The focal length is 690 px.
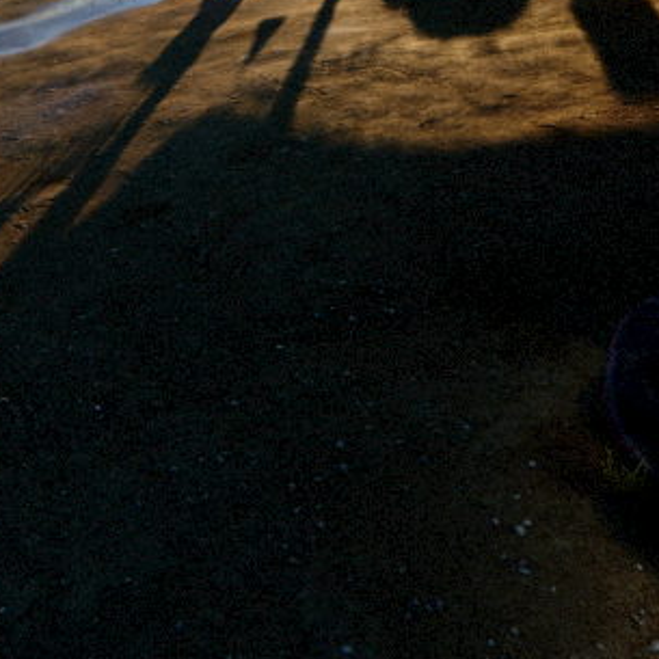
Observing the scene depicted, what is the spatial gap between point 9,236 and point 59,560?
4.57 m

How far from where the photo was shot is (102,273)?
21.8 feet

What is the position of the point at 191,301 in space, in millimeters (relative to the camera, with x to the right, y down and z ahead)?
(-1277, -262, 6134)

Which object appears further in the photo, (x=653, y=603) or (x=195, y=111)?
(x=195, y=111)

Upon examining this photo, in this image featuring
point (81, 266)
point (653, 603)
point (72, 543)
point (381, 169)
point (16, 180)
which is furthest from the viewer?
point (16, 180)

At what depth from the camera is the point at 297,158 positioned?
807 cm

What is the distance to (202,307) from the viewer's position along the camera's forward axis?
604 cm

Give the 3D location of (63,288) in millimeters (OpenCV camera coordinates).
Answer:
(-2646, -408, 6493)

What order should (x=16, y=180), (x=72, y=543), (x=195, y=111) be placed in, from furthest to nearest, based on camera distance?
1. (x=195, y=111)
2. (x=16, y=180)
3. (x=72, y=543)

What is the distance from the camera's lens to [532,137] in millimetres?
7694

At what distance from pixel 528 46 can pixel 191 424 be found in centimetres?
760

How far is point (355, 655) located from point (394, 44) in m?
9.31

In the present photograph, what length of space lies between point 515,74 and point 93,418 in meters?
6.97

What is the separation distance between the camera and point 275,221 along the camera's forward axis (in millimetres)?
6979

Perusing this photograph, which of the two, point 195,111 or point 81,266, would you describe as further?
point 195,111

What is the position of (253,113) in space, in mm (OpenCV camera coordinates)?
(-1068, -2969, 9230)

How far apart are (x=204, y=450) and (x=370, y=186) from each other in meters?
3.70

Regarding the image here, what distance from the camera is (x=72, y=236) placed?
287 inches

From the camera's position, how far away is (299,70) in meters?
10.3

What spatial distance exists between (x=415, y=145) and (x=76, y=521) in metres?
5.56

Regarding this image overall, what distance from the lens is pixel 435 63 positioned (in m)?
9.85

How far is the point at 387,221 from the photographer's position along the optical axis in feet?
22.2

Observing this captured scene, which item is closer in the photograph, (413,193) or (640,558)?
(640,558)
